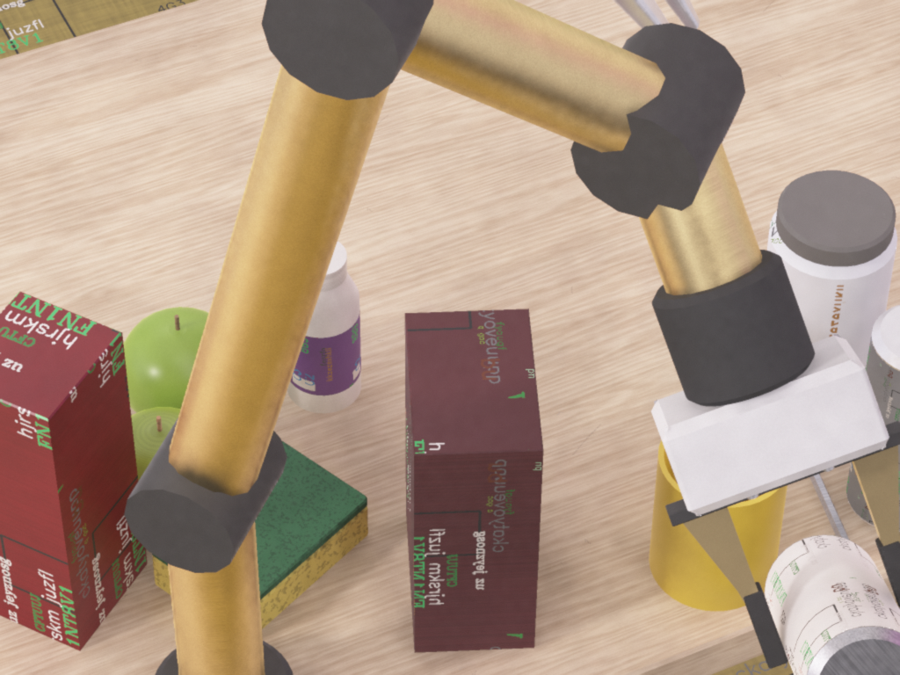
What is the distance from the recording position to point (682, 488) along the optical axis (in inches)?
48.53

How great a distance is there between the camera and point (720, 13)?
1910 mm

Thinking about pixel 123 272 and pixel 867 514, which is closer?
pixel 867 514

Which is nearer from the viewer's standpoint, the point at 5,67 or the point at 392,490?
the point at 392,490

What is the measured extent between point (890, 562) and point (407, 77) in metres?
0.691

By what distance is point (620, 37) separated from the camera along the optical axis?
189.3 centimetres

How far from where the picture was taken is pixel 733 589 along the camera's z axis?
1.560m

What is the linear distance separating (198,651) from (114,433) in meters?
0.126

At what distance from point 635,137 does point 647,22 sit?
12.04 inches

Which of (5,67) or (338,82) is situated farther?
(5,67)

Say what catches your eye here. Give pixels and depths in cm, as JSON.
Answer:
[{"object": "bottle", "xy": [330, 345], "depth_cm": 162.8}]

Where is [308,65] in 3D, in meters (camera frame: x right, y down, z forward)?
(-0.054, -0.103, 1.115)

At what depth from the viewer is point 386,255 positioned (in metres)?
1.755

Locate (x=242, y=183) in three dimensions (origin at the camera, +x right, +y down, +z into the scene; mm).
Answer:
(-127, -94, 1797)

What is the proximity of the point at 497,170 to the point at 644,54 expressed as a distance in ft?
1.956

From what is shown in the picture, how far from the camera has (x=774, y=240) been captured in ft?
5.287

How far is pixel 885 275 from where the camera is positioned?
161.0 centimetres

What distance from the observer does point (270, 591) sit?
1.548 metres
